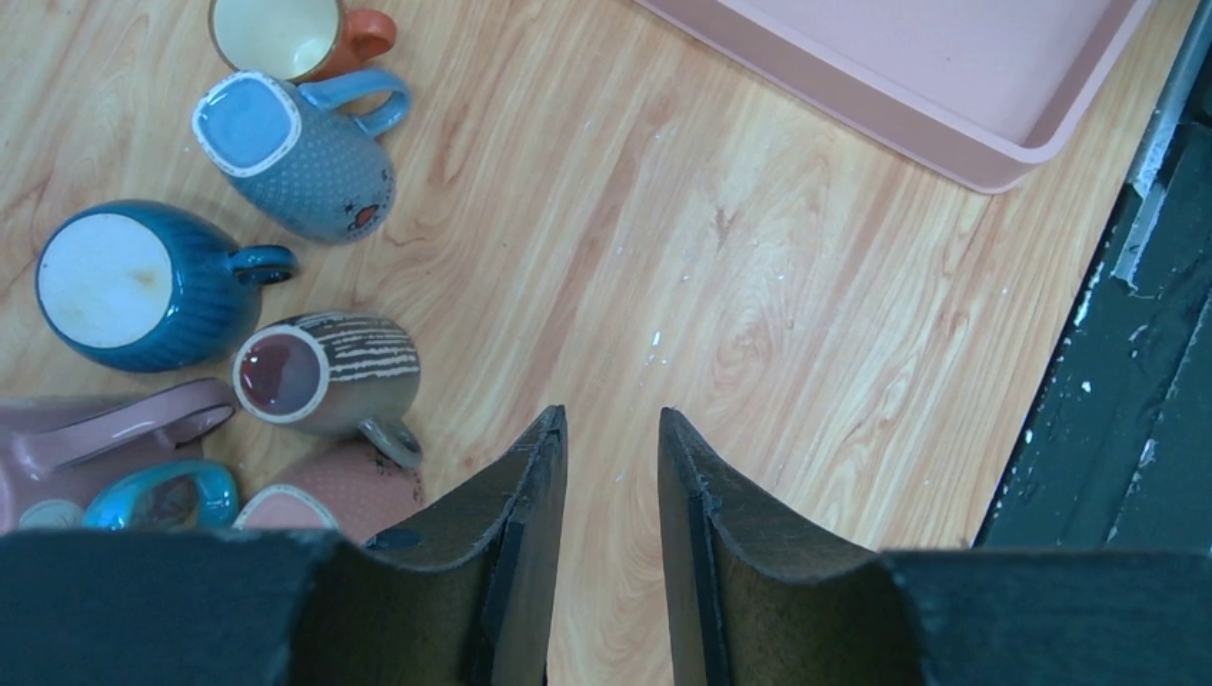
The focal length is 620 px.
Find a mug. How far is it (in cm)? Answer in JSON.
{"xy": [149, 282], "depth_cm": 28.3}
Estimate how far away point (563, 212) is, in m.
0.35
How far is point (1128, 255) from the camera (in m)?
0.35
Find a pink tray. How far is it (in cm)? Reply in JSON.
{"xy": [961, 77], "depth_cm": 34.1}
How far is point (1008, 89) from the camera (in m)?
0.34
